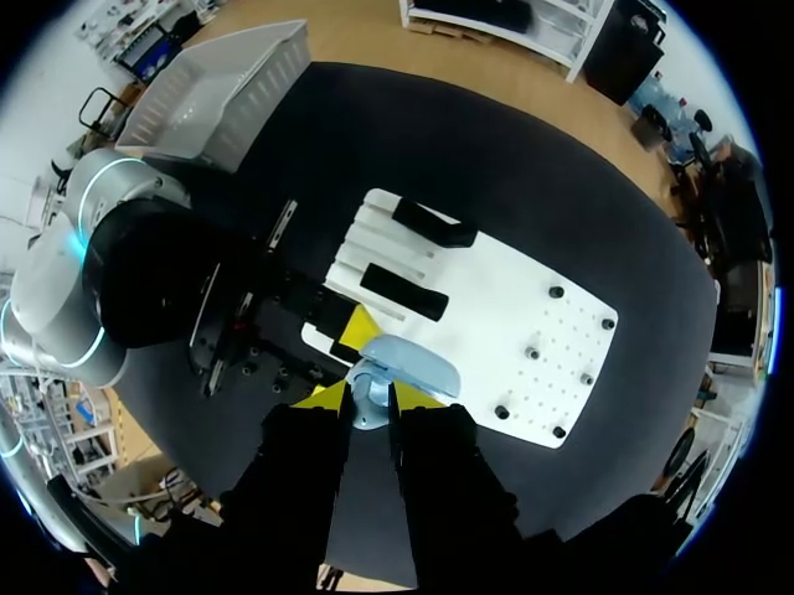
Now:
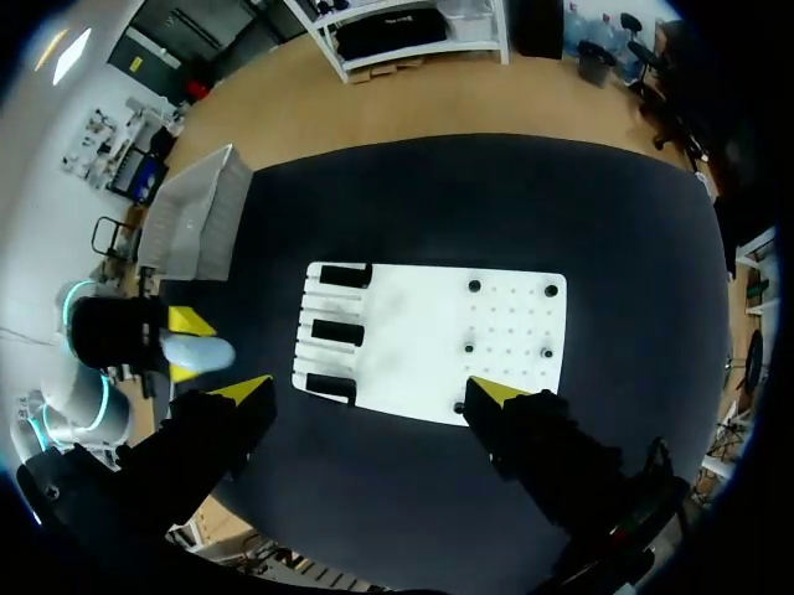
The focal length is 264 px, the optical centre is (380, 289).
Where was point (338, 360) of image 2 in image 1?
[383, 321]
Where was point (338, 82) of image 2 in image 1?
[396, 23]
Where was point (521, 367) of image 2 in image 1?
[563, 385]
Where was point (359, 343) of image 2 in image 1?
[437, 315]
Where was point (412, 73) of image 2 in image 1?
[476, 47]
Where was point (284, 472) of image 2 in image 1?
[253, 439]
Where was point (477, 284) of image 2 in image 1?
[560, 292]
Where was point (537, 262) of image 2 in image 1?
[603, 291]
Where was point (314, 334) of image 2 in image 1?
[364, 282]
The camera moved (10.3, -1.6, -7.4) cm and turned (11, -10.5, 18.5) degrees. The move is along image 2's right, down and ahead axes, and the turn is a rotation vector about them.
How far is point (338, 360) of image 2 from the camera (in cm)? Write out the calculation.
Same point in image 1: (383, 321)
Lens distortion: small
With the camera's turn undone = (383, 321) rotated by (-11, 10.5, -18.5) degrees = (452, 364)
Shift in x = 452 - 338 = 114 px
Pixels from centre = 452 - 380 = 72 px
Depth = (focal length * move right - pixels from centre * move ahead) / shift = (264 * 10.3 - 72 * (-7.4)) / 114 = (2719.2 - (-532.8)) / 114 = 3252 / 114 = 28.5 cm
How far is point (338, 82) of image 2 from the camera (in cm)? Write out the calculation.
Same point in image 1: (396, 23)
Lens distortion: too large to triangulate
Depth by eye ~ 151.8 cm
